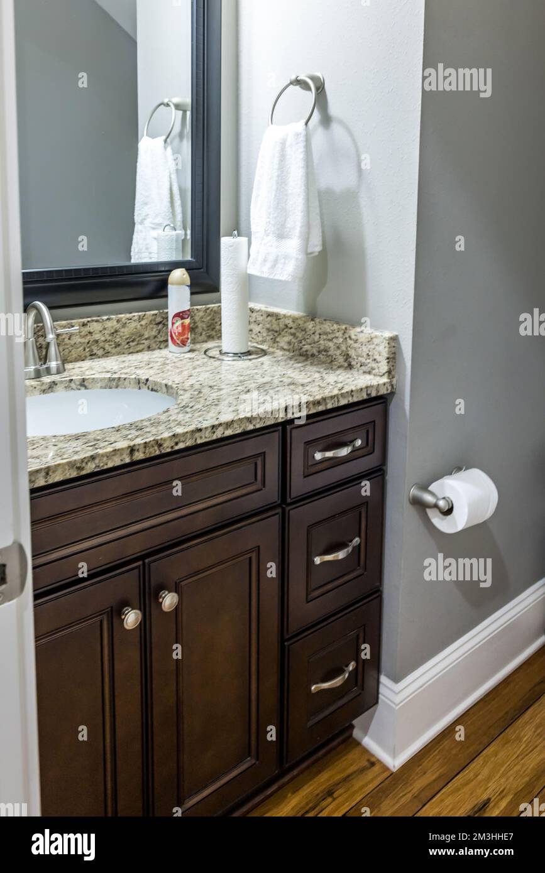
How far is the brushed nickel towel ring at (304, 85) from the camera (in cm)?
163.5
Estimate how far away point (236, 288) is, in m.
1.762
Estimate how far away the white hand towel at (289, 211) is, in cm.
163.2
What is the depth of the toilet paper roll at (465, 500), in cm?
169.4
